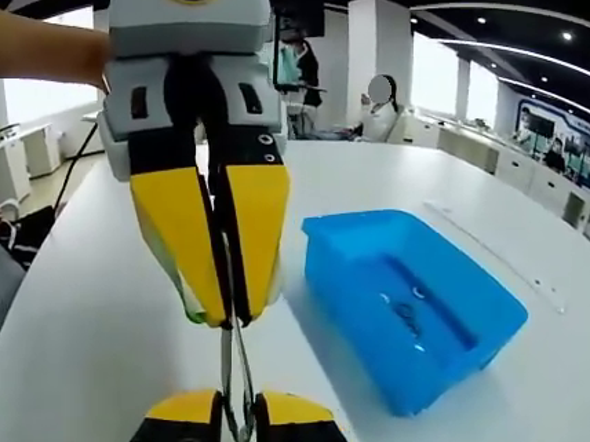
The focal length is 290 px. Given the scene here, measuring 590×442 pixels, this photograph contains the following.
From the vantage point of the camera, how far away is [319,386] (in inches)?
6.25

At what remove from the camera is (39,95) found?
263.6 centimetres

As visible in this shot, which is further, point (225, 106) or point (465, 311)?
point (465, 311)

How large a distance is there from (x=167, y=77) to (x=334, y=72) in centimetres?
452.7

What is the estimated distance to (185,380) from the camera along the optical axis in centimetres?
14.9

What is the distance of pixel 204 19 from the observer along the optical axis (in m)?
0.108

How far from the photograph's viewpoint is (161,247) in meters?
0.077

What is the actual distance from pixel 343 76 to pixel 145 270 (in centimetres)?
456.2

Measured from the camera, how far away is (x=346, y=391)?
156 millimetres

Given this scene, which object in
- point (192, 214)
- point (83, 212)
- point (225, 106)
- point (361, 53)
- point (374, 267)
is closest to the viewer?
point (192, 214)

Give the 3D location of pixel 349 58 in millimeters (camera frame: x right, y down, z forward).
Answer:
(896, -2417, 3805)

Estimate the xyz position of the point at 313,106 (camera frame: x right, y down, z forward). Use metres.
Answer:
(0.188, -0.986, 2.379)

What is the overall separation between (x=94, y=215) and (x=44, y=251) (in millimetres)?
97

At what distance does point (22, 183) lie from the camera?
2.096 m

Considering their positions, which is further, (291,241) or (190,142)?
(291,241)

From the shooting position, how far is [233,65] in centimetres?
12.8

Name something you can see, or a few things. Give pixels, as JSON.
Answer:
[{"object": "thin metal tweezers", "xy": [237, 365]}]

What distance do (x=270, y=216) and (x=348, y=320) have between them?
0.137 m
